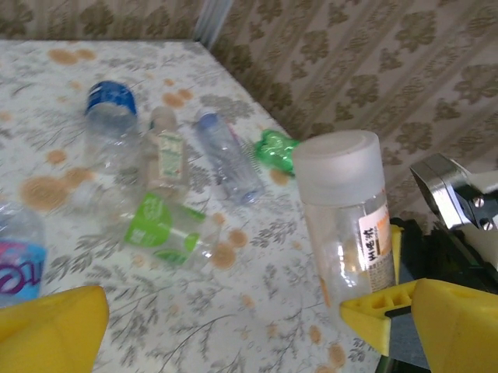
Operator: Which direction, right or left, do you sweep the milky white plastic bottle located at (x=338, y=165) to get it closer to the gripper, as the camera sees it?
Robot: Left
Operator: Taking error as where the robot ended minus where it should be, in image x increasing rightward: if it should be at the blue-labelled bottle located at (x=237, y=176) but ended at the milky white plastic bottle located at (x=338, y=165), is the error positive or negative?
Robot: Positive
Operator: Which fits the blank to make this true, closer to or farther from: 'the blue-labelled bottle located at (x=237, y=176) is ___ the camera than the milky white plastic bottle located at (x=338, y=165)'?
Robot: Farther from
